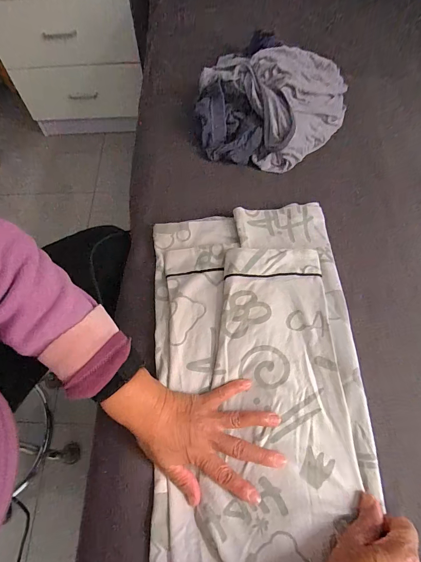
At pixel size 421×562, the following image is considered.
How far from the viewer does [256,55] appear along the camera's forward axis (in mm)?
556

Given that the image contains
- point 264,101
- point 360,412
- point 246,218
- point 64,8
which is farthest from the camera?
point 64,8

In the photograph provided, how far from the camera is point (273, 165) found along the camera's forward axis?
0.547m

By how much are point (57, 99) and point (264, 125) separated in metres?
1.006

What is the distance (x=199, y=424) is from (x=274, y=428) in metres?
0.087

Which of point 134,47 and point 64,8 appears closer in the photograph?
point 64,8

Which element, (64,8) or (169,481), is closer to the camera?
(169,481)

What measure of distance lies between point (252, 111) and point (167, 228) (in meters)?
0.239

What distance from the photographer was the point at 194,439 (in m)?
0.334

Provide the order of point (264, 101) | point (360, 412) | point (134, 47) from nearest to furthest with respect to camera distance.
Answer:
1. point (360, 412)
2. point (264, 101)
3. point (134, 47)

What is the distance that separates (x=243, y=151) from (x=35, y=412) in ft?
2.653

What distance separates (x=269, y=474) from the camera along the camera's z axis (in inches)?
13.07

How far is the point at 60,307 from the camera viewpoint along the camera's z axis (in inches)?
11.30

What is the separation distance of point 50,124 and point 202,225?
1.162 meters

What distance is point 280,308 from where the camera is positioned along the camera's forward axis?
416 millimetres

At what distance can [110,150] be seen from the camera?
137.9cm

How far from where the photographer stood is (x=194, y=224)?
1.570 feet

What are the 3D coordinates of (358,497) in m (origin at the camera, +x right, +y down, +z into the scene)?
(0.157, 0.232, 0.324)

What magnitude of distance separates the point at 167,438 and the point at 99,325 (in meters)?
0.143

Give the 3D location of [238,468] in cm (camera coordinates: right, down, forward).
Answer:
(3.2, 21.6, 34.3)

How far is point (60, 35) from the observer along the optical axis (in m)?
0.998

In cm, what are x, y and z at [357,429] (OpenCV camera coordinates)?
(16.5, 17.0, 35.2)

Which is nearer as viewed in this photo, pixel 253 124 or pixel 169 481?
pixel 169 481
